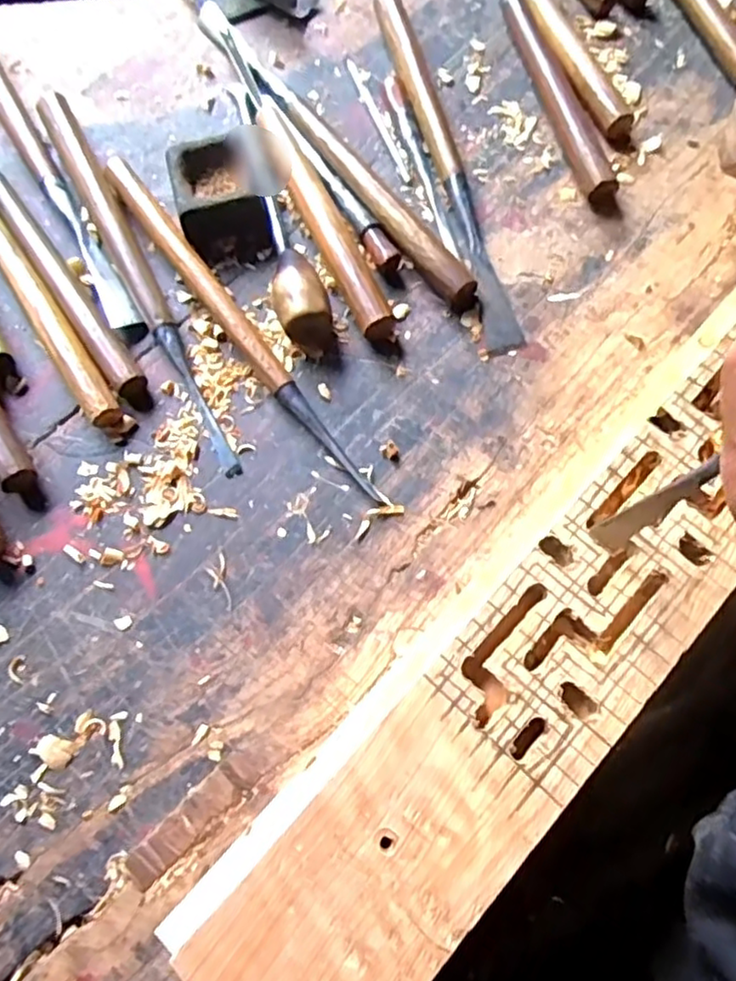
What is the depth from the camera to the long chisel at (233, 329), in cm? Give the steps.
Edges: (107, 158), (369, 496)
Real span across the view ≈ 22.2 cm
Span in the image = √((369 − 107)² + (496 − 158)²) = 428 px
Focal length ≈ 670 px
Depth = focal length × real span ÷ span in the image = 670 × 22.2 ÷ 428 = 34.8 cm
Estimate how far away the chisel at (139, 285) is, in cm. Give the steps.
Edges: (46, 94), (236, 475)
Real span across the view ≈ 22.6 cm
Span in the image = √((236 − 46)² + (475 − 94)²) = 426 px
Depth = focal length × real span ÷ span in the image = 670 × 22.6 ÷ 426 = 35.5 cm
